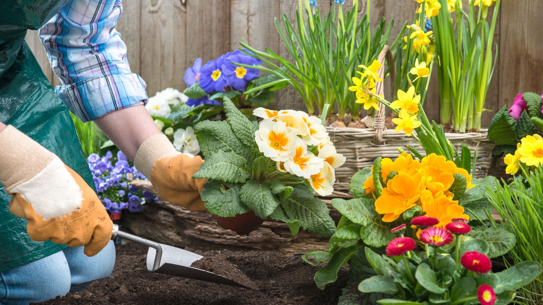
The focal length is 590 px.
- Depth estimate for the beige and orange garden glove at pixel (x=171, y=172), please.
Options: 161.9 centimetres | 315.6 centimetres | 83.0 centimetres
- 83.0 centimetres
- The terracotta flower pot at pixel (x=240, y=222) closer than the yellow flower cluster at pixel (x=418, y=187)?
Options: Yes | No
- No
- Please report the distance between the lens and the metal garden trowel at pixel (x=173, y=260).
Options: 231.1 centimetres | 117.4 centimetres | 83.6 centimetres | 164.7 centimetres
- 83.6 centimetres
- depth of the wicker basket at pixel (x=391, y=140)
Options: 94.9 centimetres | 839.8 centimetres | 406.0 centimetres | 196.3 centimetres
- 94.9 centimetres
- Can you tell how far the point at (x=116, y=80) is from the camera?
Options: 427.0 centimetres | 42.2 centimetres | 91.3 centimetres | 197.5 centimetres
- 91.3 centimetres
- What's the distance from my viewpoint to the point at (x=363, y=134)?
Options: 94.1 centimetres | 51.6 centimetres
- 94.1 centimetres
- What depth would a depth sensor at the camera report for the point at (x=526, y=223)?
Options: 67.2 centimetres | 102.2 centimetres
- 67.2 centimetres
